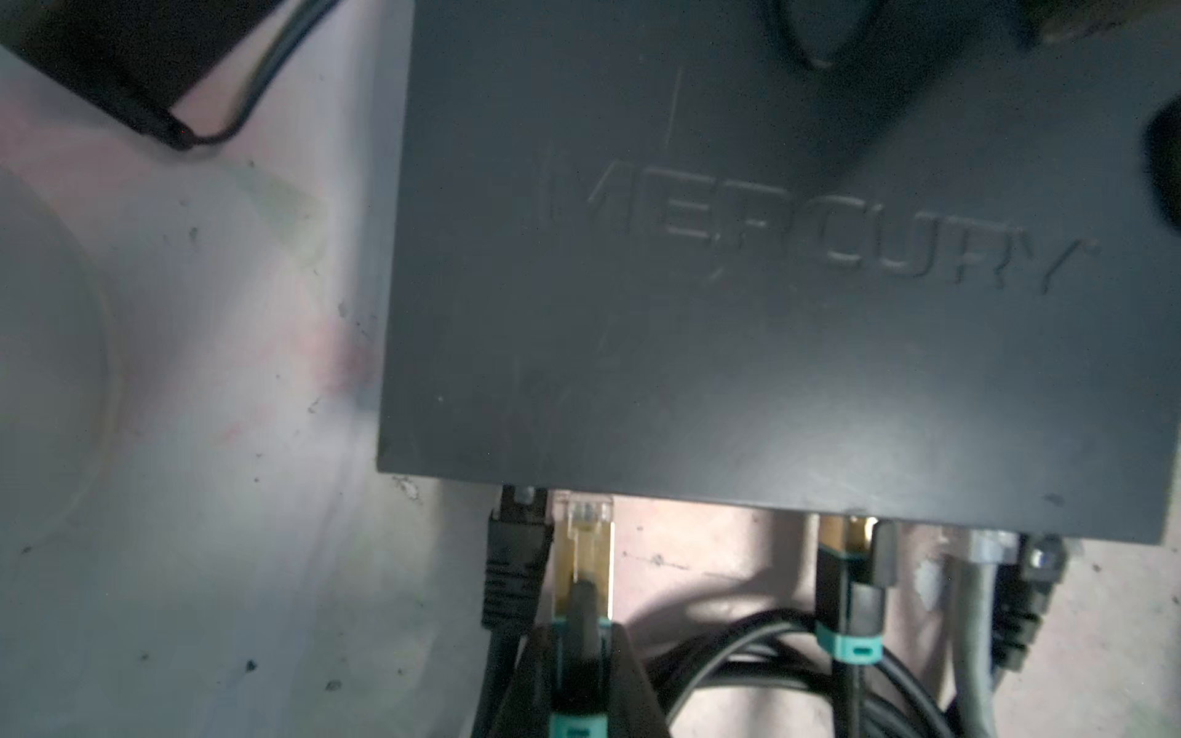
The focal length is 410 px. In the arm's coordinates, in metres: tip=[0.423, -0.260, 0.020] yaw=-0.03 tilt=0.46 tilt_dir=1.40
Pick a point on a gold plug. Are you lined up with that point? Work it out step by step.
Gold plug: pixel (582, 553)
Going straight down, the gripper lands at: (573, 637)
Offset right in the picture ≈ 0.001 m
Offset up in the picture ≈ 0.020 m
Picture right, in the arm's axes = (cos(yaw), sin(yaw)) = (cos(-0.03), sin(-0.03)) = (1.000, -0.030)
Picture up, in the arm's axes = (-sin(yaw), cos(yaw)) = (0.030, 1.000)
Move = offset right × picture right + offset up × picture up = 0.001 × (1.000, -0.030) + 0.020 × (0.030, 1.000) = (0.002, 0.020) m
Target = tip + move = (0.423, -0.260) + (0.002, 0.020) = (0.425, -0.240) m
Distance to move = √(0.002² + 0.020²) = 0.02010 m
Lined up (within 0.02 m)? 0.02010 ≥ 0.02, so no
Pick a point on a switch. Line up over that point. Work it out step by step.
Switch: pixel (766, 286)
Going straight down, the gripper lands at: (573, 637)
Offset right in the picture ≈ 0.039 m
Offset up in the picture ≈ 0.072 m
Picture right, in the arm's axes = (cos(yaw), sin(yaw)) = (cos(-0.03), sin(-0.03)) = (1.000, -0.030)
Picture up, in the arm's axes = (-sin(yaw), cos(yaw)) = (0.030, 1.000)
Move = offset right × picture right + offset up × picture up = 0.039 × (1.000, -0.030) + 0.072 × (0.030, 1.000) = (0.041, 0.071) m
Target = tip + move = (0.423, -0.260) + (0.041, 0.071) = (0.464, -0.189) m
Distance to move = √(0.041² + 0.071²) = 0.082 m
Already lined up (within 0.02 m)? 0.082 ≥ 0.02, so no
